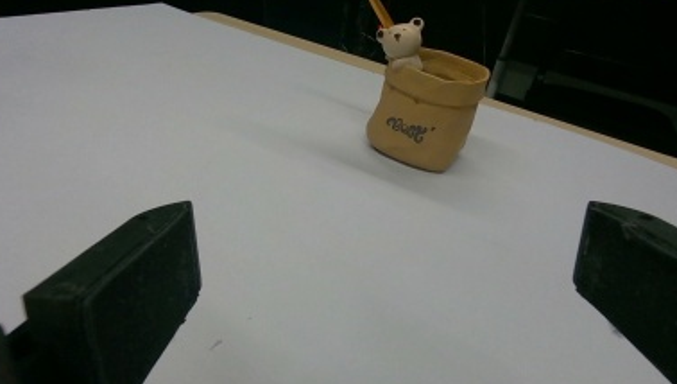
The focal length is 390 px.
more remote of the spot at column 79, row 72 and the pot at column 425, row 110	spot at column 79, row 72
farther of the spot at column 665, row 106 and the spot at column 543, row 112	spot at column 665, row 106
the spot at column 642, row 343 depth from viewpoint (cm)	7.2
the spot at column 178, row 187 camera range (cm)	26.4
